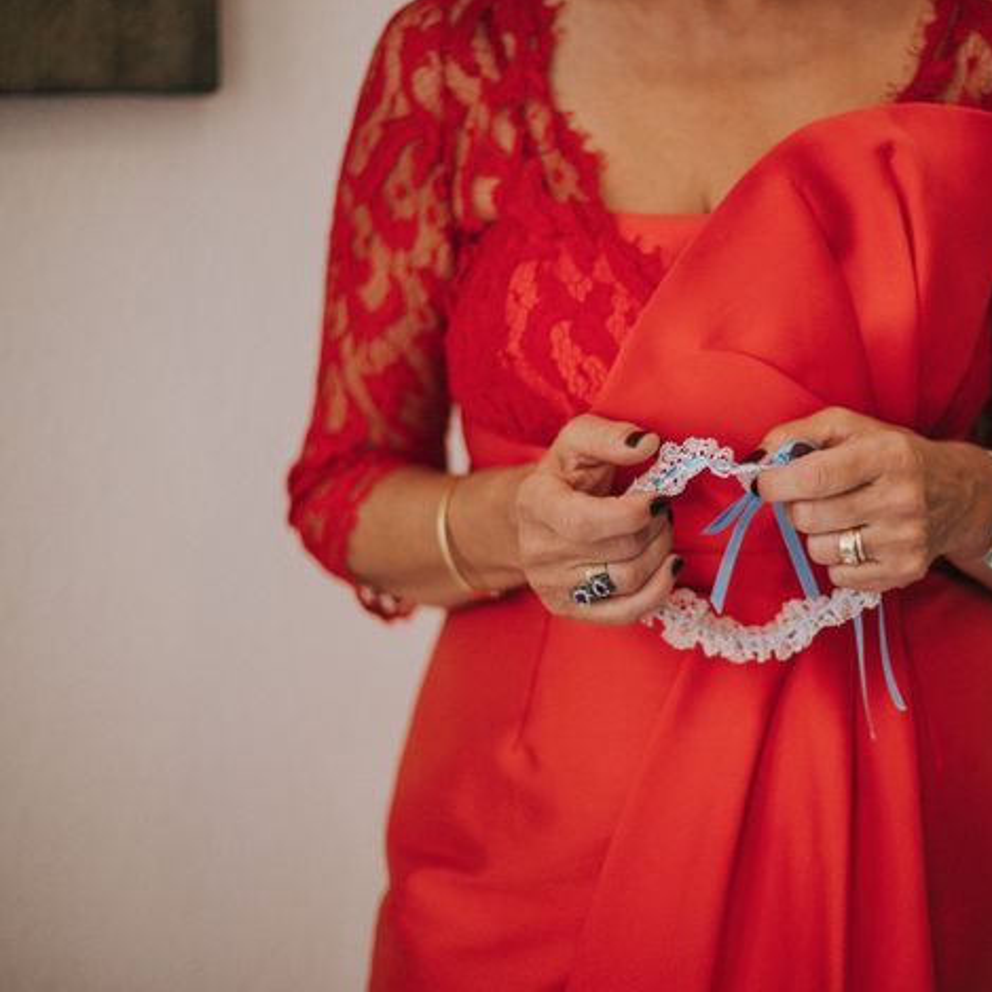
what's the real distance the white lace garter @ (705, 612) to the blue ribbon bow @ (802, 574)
About 0.2ft apart.
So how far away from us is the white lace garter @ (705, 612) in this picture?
Roughly 4.2ft.
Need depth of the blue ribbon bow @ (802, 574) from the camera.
The camera is 4.1ft from the blue ribbon bow @ (802, 574).
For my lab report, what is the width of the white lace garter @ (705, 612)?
I'd say 0.4ft.
